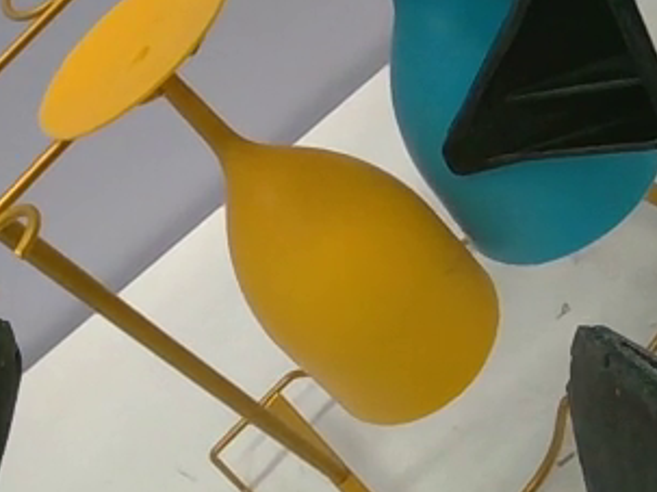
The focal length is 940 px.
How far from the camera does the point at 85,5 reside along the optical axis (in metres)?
0.62

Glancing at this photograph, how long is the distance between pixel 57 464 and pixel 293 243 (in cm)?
45.1

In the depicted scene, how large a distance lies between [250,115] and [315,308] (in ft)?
1.45

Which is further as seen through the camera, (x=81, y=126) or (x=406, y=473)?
(x=406, y=473)

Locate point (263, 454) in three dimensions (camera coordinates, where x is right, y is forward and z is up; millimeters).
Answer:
(-42, 610, -135)

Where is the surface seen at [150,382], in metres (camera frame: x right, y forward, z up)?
(-0.131, 0.691, -0.100)

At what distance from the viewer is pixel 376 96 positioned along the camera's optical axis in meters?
0.74

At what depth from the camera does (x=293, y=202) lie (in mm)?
313

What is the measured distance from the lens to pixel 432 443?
1.820 feet

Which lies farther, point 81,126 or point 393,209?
point 393,209

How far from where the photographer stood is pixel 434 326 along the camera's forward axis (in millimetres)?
335

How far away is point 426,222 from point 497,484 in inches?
9.62

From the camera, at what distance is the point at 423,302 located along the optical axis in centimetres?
33.0

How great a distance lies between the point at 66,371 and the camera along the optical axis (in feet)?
2.44

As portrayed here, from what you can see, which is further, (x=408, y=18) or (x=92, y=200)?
(x=92, y=200)

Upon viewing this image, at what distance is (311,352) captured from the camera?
338 mm

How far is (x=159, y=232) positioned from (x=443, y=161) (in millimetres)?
471

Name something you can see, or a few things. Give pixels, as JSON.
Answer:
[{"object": "rack", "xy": [124, 326]}]
